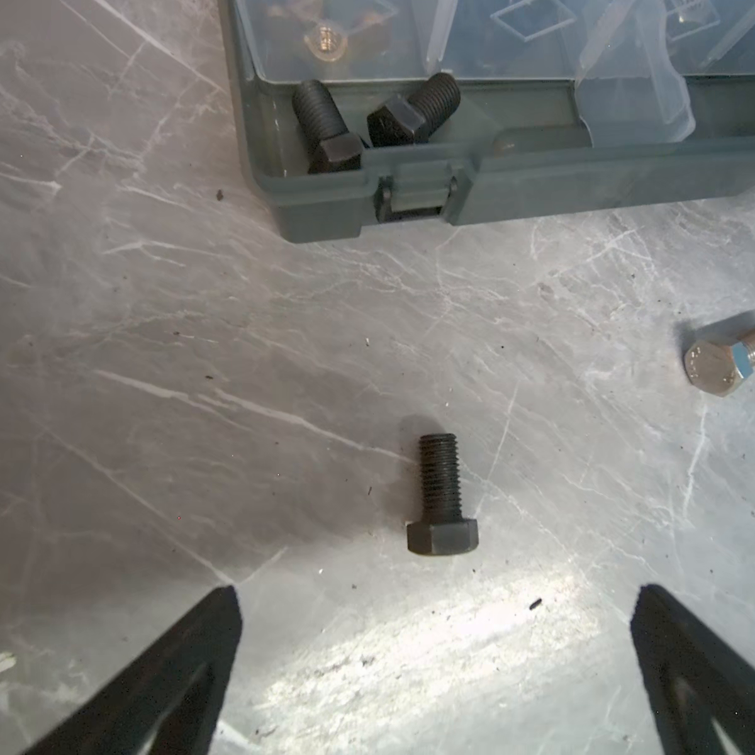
If the black bolt at x=443, y=533 is struck on the side facing toward the screw at x=720, y=365, which way does it get knocked from the camera's view, left or right?
(1) right
(2) left
Answer:
2
Select true or false: the black bolt at x=443, y=533 is to the left of the screw at x=720, y=365.
(1) true
(2) false
Answer:
1
If the photo were a map with north at the top, would the black bolt at x=443, y=533 be south of the screw at x=720, y=365?
(1) no
(2) yes
Answer:
2
If detections are sorted by top-left-origin y in descending order, which comes first, the black bolt at x=443, y=533 or the screw at x=720, y=365?
(1) the black bolt
(2) the screw
Answer:
1
